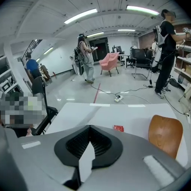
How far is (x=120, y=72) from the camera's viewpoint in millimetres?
2318

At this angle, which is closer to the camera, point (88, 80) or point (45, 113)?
point (45, 113)

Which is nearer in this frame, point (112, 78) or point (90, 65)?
point (90, 65)

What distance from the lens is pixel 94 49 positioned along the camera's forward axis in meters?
1.414

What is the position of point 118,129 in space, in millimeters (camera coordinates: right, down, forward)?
(129, 186, 273)

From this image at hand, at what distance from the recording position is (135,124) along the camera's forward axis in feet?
0.901

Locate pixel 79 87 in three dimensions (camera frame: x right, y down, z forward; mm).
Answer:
(-529, -284, 1834)

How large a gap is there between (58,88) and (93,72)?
5.613ft

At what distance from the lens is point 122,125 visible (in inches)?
11.42

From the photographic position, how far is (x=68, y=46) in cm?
301.9

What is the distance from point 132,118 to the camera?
0.306 m

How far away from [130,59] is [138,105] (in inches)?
132.02

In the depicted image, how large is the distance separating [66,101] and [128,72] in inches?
102.65

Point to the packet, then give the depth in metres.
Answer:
(118, 128), 0.278 metres

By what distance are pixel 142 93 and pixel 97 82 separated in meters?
1.296

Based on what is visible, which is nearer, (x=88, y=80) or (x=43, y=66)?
(x=88, y=80)

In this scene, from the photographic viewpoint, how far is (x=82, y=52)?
135.0 cm

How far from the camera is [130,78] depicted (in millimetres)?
1715
